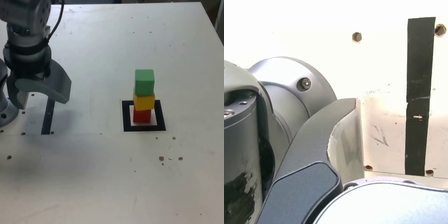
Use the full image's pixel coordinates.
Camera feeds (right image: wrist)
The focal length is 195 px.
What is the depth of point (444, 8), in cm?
13.8
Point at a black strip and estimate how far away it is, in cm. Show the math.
Position in the image: (419, 94)
Endpoints: (406, 95), (429, 96)
Apparent span = √((429 - 406)² + (96 - 95)²) = 23 px
Actual span ≈ 2.0 cm
Distance from the camera = focal length · actual span / apparent span = 195 · 2.0 / 23 = 17.0 cm
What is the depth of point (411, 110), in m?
0.176
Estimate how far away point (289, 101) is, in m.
0.160
